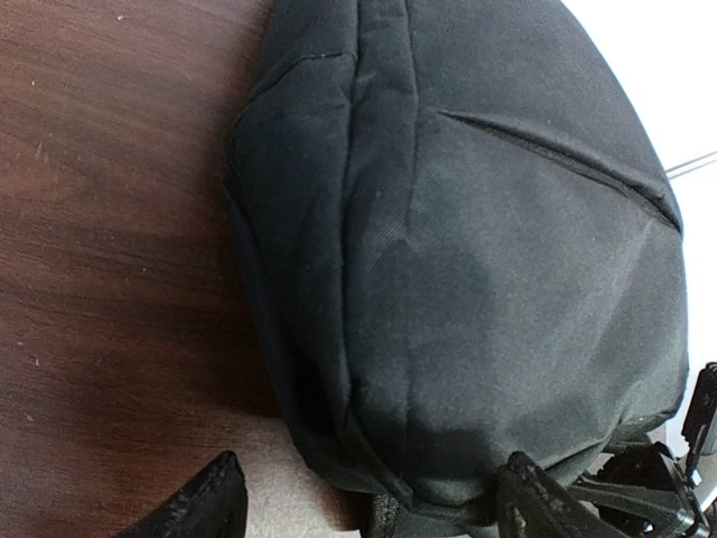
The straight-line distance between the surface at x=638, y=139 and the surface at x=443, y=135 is 0.132 m.
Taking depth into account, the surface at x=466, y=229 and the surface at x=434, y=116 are 0.039 m apart.
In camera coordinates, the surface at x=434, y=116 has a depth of 0.109 m.
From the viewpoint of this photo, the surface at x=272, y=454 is 0.140 m away.
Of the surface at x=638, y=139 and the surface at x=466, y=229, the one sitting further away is the surface at x=638, y=139.
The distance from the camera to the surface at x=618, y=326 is 0.129 m.
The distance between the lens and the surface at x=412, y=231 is 0.096 m.
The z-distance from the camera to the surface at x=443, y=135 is 0.107 m.
